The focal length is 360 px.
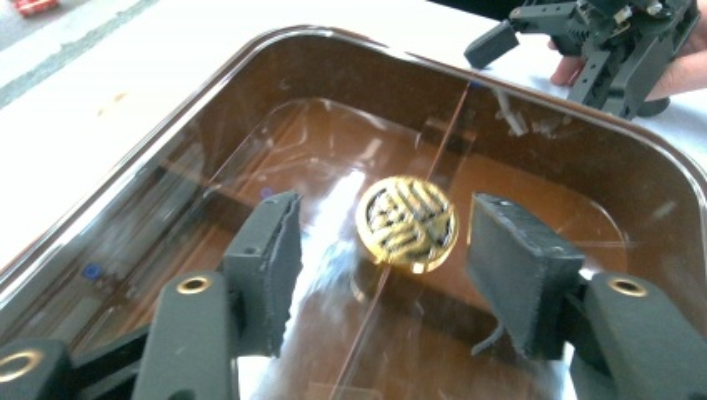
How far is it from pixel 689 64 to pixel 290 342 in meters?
0.28

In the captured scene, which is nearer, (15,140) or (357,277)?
(357,277)

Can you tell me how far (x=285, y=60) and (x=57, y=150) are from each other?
0.585ft

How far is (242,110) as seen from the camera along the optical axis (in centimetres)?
23.0

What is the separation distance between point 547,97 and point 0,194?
343mm

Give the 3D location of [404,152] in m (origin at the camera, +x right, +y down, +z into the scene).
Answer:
(0.035, -0.033, 0.248)

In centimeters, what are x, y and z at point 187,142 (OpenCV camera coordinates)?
(-9.0, -3.1, 19.5)

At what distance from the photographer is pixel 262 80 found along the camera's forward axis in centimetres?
23.4

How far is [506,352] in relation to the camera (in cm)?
18.1

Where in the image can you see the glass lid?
(250, 175)

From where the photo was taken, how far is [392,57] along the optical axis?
0.728ft

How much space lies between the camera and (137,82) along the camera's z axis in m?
0.30

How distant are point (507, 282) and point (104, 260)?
7.11 inches

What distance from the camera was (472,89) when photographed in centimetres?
21.3

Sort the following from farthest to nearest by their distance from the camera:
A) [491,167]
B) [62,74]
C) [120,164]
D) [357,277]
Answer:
[62,74]
[491,167]
[357,277]
[120,164]

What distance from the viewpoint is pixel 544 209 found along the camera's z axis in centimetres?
22.9

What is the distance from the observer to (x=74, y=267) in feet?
0.53

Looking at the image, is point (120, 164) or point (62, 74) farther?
point (62, 74)
